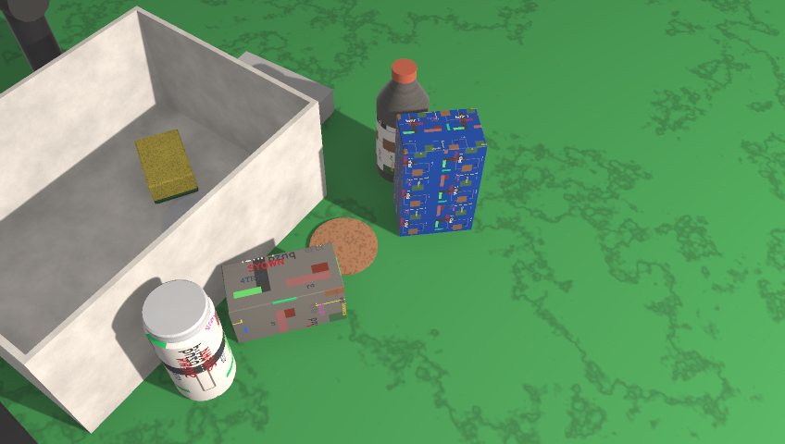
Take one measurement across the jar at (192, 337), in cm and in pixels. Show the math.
Physical span ≈ 6.3 cm
Edge pixels: (158, 355), (220, 324)
Apparent span = √((220 - 158)² + (355 - 324)²) = 69 px
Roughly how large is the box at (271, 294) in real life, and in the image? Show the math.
Physical span ≈ 12.6 cm
Edge pixels: (227, 305), (342, 278)
Apparent span = √((342 - 227)² + (305 - 278)²) = 118 px
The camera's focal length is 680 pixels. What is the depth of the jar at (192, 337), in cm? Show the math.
Depth = focal length · physical span / apparent span = 680 · 6.3 / 69 = 62.1 cm
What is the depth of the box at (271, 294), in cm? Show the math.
Depth = focal length · physical span / apparent span = 680 · 12.6 / 118 = 72.6 cm
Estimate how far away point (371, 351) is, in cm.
77.8
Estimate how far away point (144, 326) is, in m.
0.625
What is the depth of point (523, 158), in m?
0.960
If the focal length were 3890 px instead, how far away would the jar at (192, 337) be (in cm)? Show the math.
Depth = focal length · physical span / apparent span = 3890 · 6.3 / 69 = 355.2 cm
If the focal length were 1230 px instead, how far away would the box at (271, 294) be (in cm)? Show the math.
Depth = focal length · physical span / apparent span = 1230 · 12.6 / 118 = 131.3 cm
